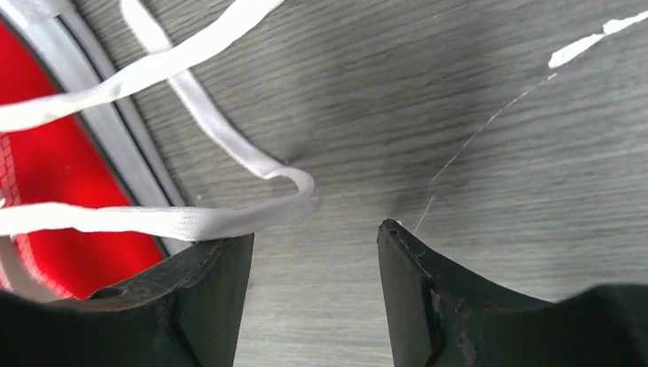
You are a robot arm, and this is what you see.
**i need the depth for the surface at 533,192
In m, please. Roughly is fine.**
The depth is 0.13 m.

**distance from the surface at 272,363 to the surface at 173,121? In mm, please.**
approx 153 mm

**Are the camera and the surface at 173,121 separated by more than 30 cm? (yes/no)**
no

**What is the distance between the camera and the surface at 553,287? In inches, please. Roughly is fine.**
The surface at 553,287 sits about 6 in away.

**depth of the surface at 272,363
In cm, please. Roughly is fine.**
Roughly 23 cm from the viewpoint.

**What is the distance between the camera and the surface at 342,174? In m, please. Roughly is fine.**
The surface at 342,174 sits about 0.16 m away.

